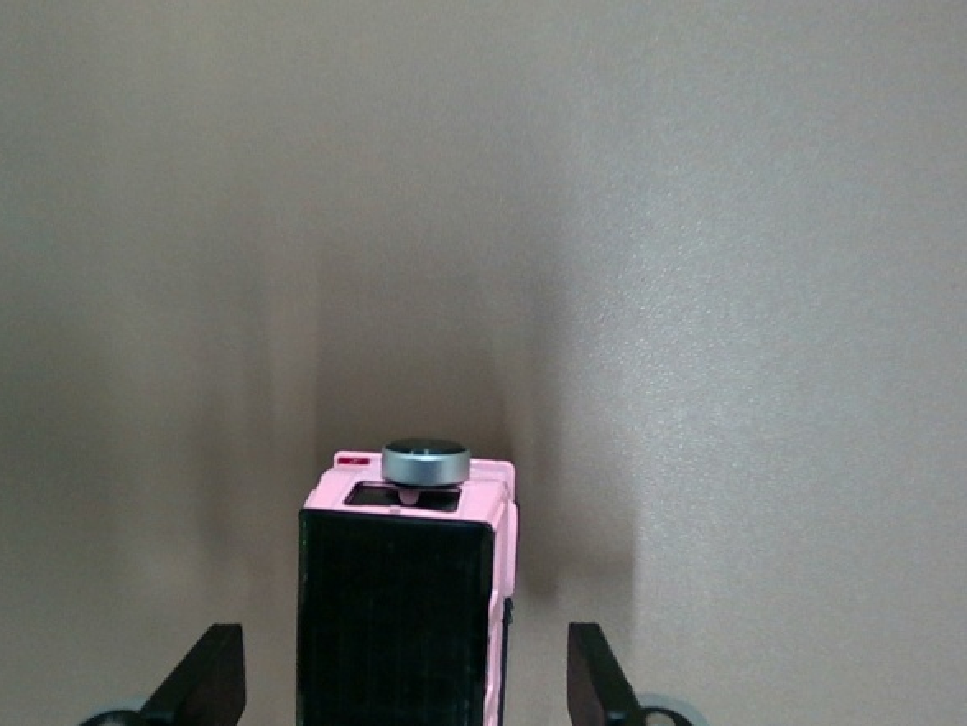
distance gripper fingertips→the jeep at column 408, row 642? 3.8cm
